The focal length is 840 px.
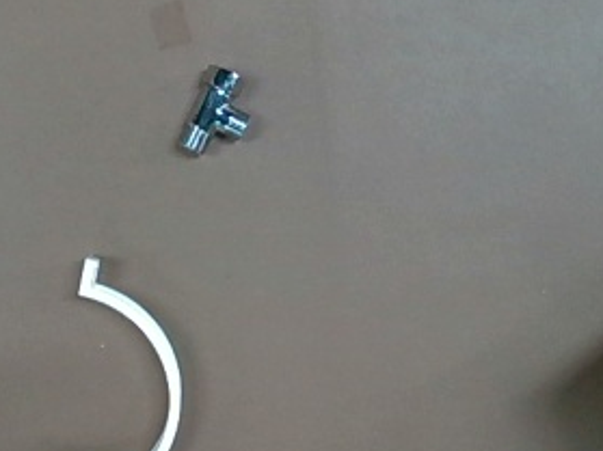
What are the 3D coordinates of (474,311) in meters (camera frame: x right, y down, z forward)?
(0.116, 0.060, 0.600)

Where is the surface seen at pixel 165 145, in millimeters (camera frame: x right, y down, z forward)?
(-94, -54, 566)

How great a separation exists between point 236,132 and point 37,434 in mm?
252

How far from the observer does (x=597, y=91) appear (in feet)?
1.980

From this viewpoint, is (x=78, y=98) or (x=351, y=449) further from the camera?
(x=351, y=449)

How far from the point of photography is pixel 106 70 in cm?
55.8

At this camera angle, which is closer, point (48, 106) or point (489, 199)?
point (48, 106)

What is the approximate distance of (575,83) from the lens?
23.66 inches

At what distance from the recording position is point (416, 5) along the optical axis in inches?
22.99

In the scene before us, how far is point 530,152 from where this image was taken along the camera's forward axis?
1.967 ft

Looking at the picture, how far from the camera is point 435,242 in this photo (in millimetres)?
594

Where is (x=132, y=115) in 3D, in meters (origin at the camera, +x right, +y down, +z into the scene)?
(-0.115, -0.075, 0.562)

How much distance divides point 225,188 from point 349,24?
0.138 meters

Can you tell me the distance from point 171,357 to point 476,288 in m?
0.215

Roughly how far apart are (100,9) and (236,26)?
9.3 centimetres

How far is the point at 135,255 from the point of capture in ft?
1.861

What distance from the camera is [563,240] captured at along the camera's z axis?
0.606 m

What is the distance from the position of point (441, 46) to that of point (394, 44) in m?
0.032

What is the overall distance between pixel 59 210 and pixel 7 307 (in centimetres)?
7.7

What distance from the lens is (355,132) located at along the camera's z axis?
583 millimetres
